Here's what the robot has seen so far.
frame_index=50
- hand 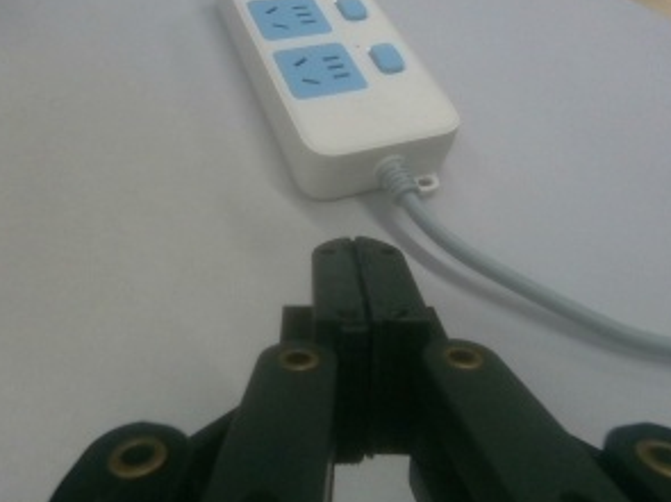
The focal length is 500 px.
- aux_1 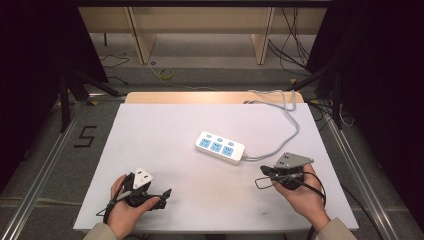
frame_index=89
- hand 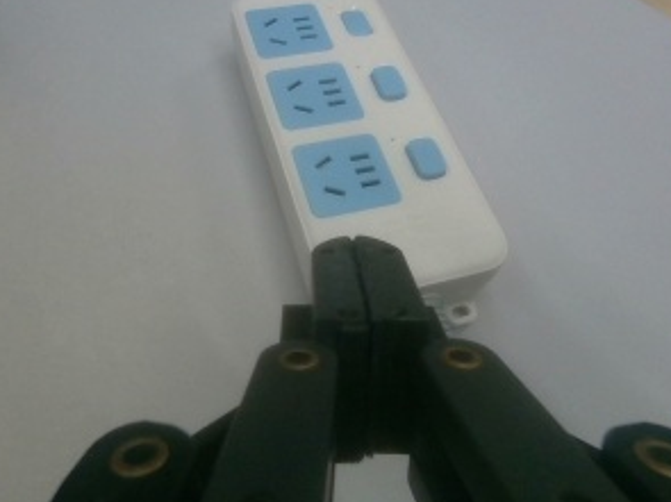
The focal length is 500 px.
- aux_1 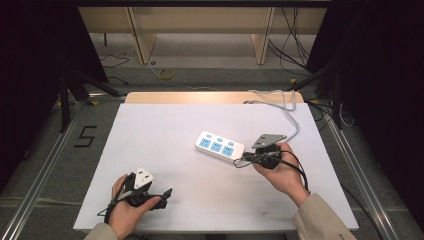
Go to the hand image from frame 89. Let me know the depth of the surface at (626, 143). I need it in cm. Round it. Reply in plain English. The scene depth at the surface at (626, 143) is 25 centimeters.
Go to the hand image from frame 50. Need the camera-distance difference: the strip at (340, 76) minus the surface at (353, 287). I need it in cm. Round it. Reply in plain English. The offset in depth of the strip at (340, 76) relative to the surface at (353, 287) is 12 centimeters.
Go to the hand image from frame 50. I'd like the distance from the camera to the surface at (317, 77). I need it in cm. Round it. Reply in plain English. The surface at (317, 77) appears at a camera distance of 21 centimeters.
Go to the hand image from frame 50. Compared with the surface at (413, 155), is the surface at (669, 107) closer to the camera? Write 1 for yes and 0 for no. 0
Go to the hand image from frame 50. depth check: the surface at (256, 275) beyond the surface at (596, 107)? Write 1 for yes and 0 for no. 0
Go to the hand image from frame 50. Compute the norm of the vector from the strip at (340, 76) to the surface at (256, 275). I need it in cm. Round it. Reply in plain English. The estimated distance from the surface at (256, 275) to the strip at (340, 76) is 10 centimeters.
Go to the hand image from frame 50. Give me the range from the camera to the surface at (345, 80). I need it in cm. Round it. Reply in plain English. The surface at (345, 80) has a depth from the camera of 21 centimeters.
